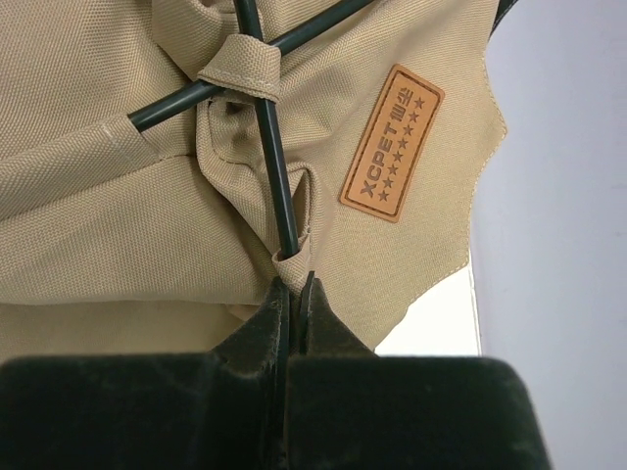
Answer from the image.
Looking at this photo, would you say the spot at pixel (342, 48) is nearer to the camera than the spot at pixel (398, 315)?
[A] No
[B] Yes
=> B
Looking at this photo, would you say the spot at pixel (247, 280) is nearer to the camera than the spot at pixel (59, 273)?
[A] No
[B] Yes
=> A
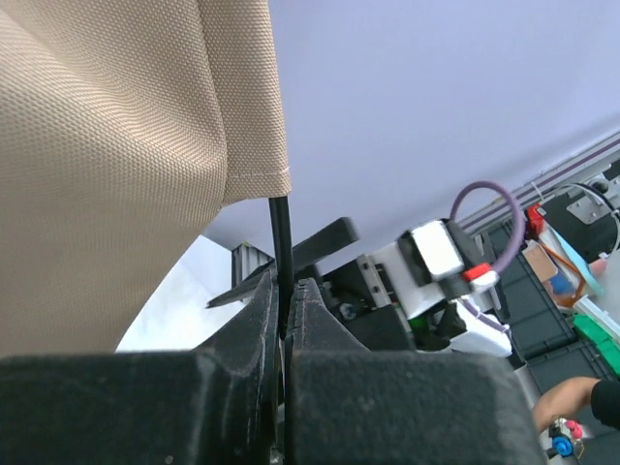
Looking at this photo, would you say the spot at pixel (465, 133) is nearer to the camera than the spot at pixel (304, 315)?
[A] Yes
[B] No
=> B
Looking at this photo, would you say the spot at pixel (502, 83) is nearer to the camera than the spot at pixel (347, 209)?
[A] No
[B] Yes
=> B
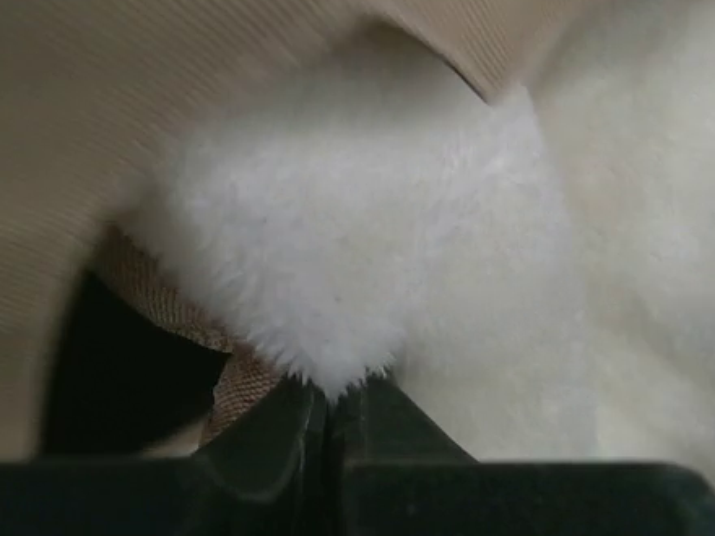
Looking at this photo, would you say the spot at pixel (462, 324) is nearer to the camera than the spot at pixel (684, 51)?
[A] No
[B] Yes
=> B
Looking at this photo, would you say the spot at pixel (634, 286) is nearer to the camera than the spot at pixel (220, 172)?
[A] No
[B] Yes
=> A
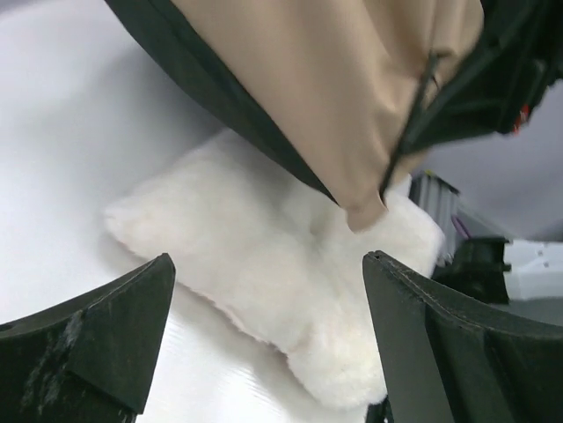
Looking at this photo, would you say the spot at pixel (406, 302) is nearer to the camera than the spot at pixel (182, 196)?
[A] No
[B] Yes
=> B
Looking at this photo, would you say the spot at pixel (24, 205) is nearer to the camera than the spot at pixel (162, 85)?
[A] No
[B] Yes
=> B
